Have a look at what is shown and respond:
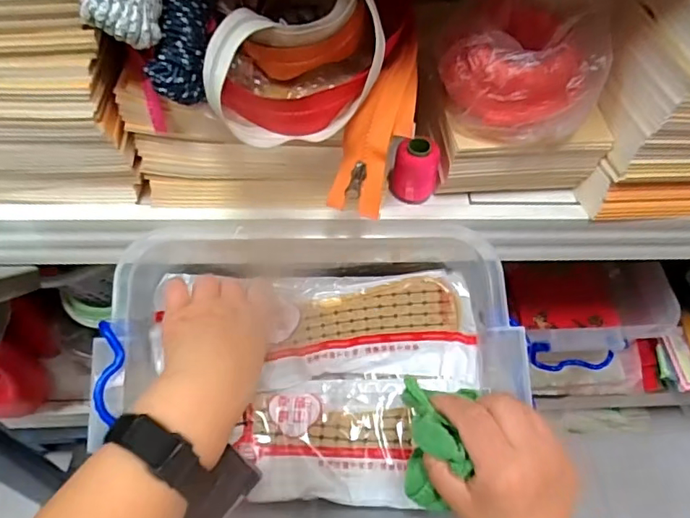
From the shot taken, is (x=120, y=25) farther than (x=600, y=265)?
No

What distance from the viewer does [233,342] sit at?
1.273 feet

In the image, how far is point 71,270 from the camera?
1.841ft

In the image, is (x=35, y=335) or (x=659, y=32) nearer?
(x=659, y=32)

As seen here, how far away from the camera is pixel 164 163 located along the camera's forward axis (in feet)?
1.31

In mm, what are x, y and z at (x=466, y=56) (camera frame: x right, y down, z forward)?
(88, -146, 381)

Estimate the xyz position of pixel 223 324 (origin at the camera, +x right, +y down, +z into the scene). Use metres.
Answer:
(-0.090, 0.049, 0.394)

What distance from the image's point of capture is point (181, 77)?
328 millimetres

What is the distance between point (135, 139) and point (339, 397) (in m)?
0.28

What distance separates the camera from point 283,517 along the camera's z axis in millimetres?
463

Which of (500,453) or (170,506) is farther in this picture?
(500,453)

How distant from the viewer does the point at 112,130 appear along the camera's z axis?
36.6 centimetres

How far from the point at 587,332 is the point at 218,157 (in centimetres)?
50.0

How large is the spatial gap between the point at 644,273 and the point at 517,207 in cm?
27.1

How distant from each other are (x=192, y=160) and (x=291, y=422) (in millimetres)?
246

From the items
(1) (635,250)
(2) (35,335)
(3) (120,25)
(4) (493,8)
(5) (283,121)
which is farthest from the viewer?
(2) (35,335)

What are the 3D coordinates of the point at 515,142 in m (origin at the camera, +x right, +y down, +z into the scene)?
(0.128, -0.087, 0.400)

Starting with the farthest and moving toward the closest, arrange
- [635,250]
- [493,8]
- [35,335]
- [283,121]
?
[35,335]
[635,250]
[493,8]
[283,121]

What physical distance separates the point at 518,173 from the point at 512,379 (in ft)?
0.54

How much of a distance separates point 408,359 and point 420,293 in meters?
0.06

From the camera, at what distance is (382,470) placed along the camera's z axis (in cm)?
46.1

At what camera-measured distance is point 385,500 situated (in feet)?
1.49

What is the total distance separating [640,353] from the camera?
755 millimetres
